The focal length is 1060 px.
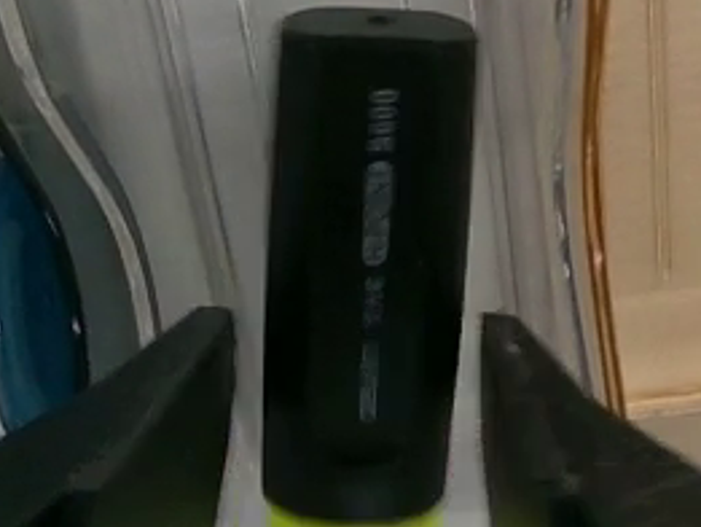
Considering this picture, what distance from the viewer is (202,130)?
0.725ft

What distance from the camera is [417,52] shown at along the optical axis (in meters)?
0.13

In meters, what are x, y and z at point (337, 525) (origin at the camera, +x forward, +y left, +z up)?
(0.149, 0.002, -0.036)

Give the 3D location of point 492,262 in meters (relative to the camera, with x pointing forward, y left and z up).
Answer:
(0.233, -0.032, 0.000)

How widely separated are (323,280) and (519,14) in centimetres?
9.3

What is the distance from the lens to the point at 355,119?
0.445 feet

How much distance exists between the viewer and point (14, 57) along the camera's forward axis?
0.704ft

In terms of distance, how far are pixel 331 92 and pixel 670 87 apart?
105 millimetres

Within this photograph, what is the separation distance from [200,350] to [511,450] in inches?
1.75

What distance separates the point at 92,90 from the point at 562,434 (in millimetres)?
150

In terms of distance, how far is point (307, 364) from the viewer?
0.474ft

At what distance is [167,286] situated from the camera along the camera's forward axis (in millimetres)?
237

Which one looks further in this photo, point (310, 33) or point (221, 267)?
point (221, 267)

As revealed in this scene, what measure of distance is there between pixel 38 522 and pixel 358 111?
0.07 metres

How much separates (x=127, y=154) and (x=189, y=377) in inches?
4.46

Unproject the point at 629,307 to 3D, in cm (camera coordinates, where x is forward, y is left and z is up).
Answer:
(23.7, -6.3, -1.0)

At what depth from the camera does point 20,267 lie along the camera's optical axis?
0.579 feet

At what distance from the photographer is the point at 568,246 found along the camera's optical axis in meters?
0.23

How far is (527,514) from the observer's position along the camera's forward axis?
9.0 centimetres
